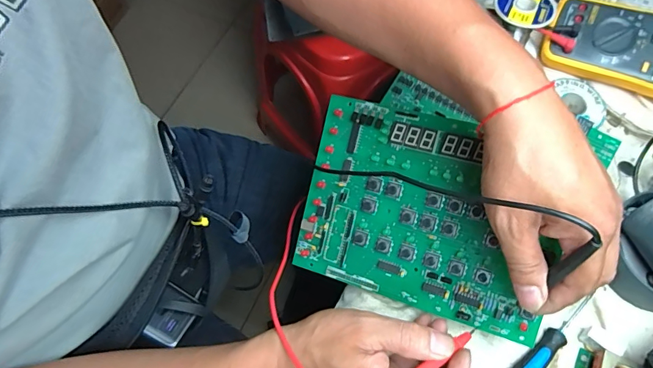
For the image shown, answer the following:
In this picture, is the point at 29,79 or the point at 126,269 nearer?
the point at 29,79

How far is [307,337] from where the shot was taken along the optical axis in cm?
30.0

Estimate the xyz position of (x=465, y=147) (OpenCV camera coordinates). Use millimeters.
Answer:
(112, -29, 324)

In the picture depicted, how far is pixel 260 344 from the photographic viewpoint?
31.2 centimetres

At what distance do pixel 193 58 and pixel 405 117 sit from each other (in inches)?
47.44

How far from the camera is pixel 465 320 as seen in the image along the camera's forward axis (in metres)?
0.325

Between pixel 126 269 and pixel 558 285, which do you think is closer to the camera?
pixel 558 285

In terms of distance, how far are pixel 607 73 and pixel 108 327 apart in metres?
0.549

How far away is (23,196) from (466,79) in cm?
27.1

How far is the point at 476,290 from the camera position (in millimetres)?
323

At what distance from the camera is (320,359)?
0.284 m

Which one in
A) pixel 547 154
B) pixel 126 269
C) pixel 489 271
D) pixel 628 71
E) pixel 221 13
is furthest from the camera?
pixel 221 13

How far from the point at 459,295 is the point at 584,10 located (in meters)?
0.361

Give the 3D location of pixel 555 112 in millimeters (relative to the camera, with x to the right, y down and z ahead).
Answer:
(131, -41, 229)

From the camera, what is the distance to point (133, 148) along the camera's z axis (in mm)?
345

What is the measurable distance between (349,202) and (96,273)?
20.8 centimetres

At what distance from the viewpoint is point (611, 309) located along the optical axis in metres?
0.354

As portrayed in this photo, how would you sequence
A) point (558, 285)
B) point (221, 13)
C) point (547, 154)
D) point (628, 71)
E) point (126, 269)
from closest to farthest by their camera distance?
1. point (547, 154)
2. point (558, 285)
3. point (126, 269)
4. point (628, 71)
5. point (221, 13)

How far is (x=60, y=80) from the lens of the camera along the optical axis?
250 millimetres

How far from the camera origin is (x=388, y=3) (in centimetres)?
26.4

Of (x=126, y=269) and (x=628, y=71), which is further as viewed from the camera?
(x=628, y=71)

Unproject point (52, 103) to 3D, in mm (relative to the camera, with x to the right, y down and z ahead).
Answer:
(-152, -45, 256)

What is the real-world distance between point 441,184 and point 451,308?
0.102 metres
